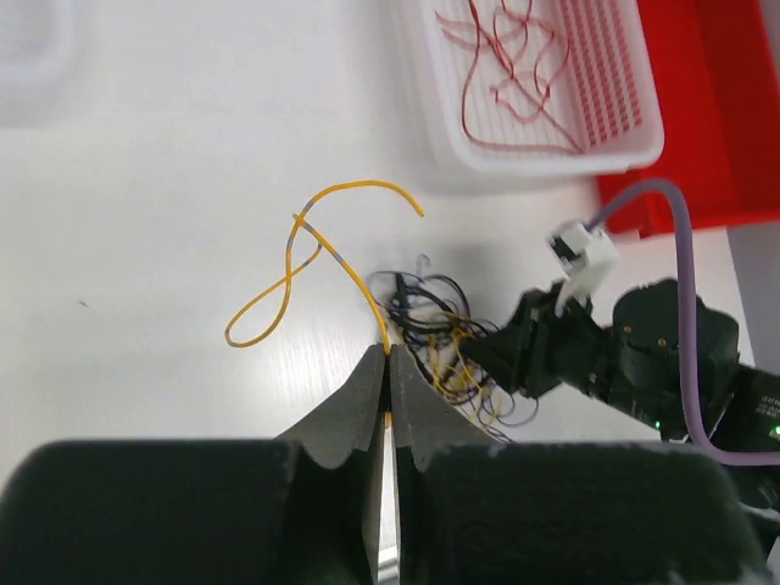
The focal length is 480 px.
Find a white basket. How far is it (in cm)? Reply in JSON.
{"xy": [597, 124], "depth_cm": 55.8}
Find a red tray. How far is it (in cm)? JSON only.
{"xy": [708, 45], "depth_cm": 69.5}
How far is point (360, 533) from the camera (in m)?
0.068
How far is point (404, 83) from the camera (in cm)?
52.8
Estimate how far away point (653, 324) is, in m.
0.297
